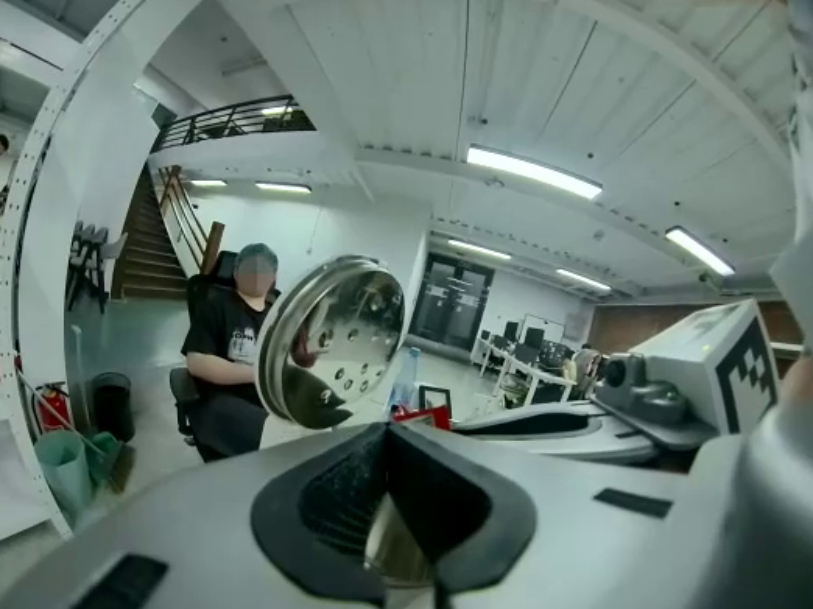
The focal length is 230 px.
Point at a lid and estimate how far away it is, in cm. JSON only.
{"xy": [330, 337], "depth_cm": 13.0}
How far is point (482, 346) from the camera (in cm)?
476.9
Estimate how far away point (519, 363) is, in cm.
307.8
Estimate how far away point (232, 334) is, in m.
0.866
